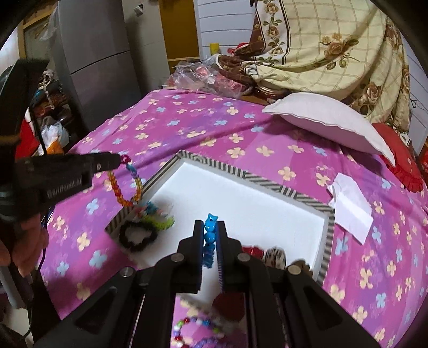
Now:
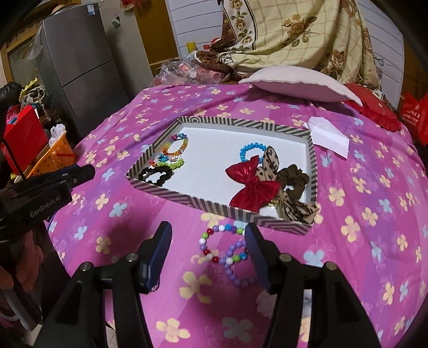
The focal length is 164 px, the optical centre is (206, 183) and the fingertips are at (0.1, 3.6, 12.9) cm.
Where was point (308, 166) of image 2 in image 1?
[319, 252]
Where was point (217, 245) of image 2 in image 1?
[192, 334]
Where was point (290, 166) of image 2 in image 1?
[298, 259]
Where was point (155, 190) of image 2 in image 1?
[135, 256]
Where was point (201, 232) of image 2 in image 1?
[177, 320]
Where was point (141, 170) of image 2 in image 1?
[124, 221]
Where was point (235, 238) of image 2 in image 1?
[210, 333]
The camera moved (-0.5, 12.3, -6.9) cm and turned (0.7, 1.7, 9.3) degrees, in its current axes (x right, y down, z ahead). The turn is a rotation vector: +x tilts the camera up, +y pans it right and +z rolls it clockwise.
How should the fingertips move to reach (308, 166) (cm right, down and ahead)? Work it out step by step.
Match in image 1: (319, 252)
Lens distortion: too large to triangulate
Estimated depth ~ 26.9 cm
Right of the camera ~ 19.5 cm
Down from the camera ~ -3.1 cm
Offset = (right, down, depth) - fingertips = (19.5, -3.1, 26.9) - (0.1, 3.6, 12.9) = (19.4, -6.7, 14.0) cm
Between the fingers? no
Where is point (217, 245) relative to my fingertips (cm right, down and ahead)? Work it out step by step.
Match in image 1: (192, 334)
Lens distortion: too large to triangulate
Estimated depth ~ 21.9 cm
Right of the camera ~ 1.5 cm
Down from the camera ~ 8.8 cm
Offset = (right, down, depth) - fingertips = (1.5, 8.8, 21.9) - (0.1, 3.6, 12.9) = (1.4, 5.2, 9.0) cm
Between the fingers? no
